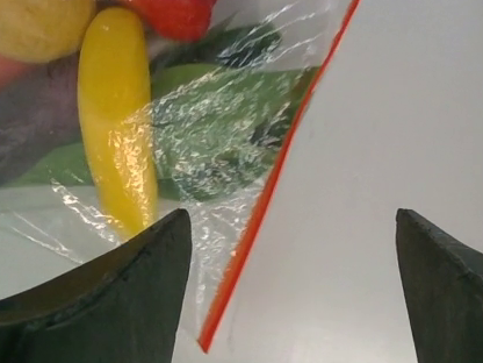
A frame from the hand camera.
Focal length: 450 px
**Question:** Shifting the gripper to the camera's left: is that moving closer to the dark purple eggplant at (5,129)?
**Answer:** Yes

**Question:** Swinging the camera left or right: which one points it more at the dark purple eggplant at (5,129)?
**Answer:** Left

**Question:** Suppose the image is a map with north at the bottom. Is the round yellow fruit at (28,7) north of the dark purple eggplant at (5,129)?
**Answer:** No

